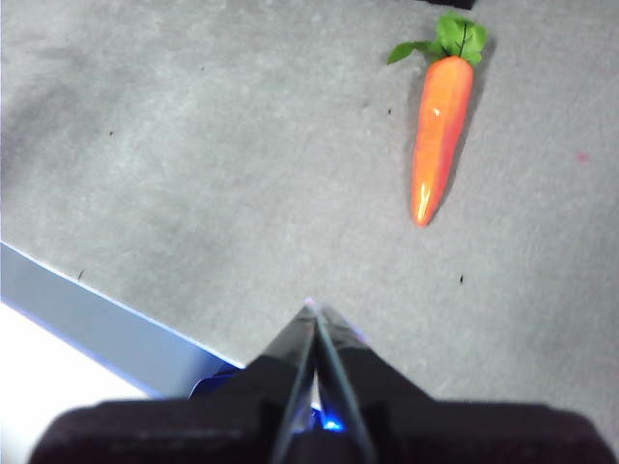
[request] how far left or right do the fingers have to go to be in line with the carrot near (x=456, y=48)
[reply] About 11.8 centimetres to the right, I think.
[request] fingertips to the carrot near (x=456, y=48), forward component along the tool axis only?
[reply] 28.4 centimetres in the pointing direction.
